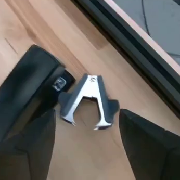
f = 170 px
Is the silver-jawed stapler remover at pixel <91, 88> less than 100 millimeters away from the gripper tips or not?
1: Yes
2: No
1

